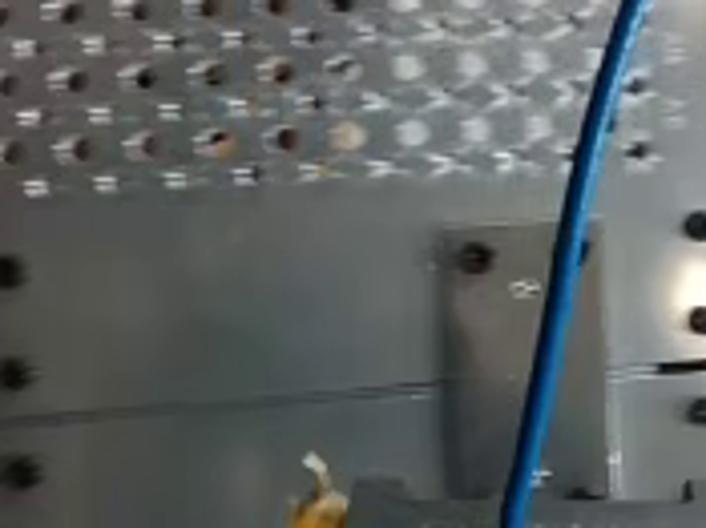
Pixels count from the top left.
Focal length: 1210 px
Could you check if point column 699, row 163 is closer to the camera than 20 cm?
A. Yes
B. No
B.
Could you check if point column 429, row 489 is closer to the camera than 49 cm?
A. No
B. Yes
B.
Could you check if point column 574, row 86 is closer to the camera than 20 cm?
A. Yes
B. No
B.
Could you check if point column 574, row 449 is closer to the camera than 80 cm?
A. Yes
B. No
A.
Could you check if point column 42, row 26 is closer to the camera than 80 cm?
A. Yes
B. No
A.
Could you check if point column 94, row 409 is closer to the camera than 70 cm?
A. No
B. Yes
B.
